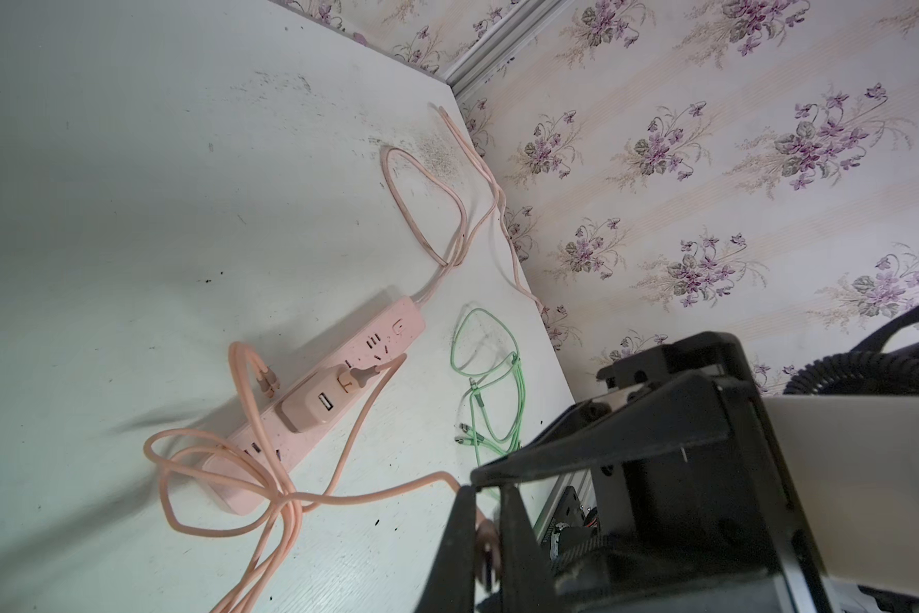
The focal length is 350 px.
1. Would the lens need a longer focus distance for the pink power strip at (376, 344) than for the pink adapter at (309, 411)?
Yes.
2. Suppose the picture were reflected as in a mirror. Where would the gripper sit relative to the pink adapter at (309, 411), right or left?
Left.
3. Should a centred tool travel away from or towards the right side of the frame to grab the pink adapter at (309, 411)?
Away from.
